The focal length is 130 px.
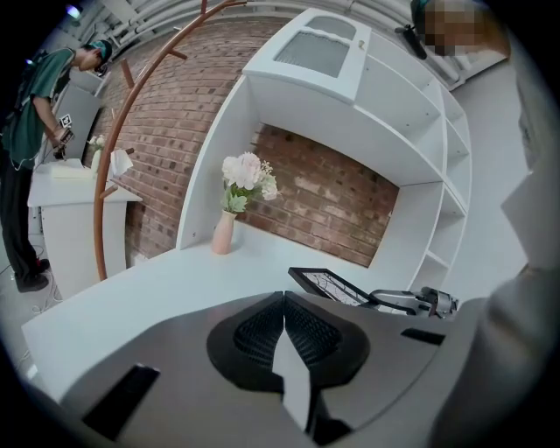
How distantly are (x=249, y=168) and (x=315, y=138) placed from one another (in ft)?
1.095

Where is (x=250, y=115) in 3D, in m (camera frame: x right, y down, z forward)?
(-0.108, -0.376, 0.369)

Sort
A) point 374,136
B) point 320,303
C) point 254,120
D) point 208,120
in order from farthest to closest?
point 208,120 > point 254,120 > point 374,136 > point 320,303

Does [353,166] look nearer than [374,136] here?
No

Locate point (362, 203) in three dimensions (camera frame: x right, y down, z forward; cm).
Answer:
(38.7, -11.2, 58.5)

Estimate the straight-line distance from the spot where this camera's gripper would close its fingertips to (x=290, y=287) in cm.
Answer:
29.0

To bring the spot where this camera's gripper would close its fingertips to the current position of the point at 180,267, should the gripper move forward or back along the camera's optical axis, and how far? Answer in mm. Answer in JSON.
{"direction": "forward", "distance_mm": 143}

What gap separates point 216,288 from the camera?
10.00 inches

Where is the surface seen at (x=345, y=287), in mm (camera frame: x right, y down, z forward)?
(124, 122, 238)

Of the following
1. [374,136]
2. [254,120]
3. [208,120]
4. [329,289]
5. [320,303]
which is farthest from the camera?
[208,120]

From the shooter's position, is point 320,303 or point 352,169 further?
point 352,169

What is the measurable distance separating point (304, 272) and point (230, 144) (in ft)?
1.355

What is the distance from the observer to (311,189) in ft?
1.890

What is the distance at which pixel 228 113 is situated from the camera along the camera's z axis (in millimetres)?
271

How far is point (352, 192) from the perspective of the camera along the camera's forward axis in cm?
57.8

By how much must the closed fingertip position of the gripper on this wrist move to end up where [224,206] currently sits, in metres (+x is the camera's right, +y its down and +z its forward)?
(-0.169, -0.110, 0.239)

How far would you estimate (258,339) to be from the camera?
0.071 metres

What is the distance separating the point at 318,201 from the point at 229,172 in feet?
1.363

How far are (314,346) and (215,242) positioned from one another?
37.4cm

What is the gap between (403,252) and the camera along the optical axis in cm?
37.1

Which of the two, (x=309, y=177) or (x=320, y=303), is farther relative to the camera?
(x=309, y=177)

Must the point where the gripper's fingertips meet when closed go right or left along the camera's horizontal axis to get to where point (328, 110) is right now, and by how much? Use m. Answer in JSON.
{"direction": "right", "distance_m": 0.118}

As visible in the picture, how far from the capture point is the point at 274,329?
9.0 centimetres

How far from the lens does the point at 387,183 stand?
56.7 centimetres

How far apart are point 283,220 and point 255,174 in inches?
12.65

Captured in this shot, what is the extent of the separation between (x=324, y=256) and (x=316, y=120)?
1.665ft

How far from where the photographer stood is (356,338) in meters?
0.045
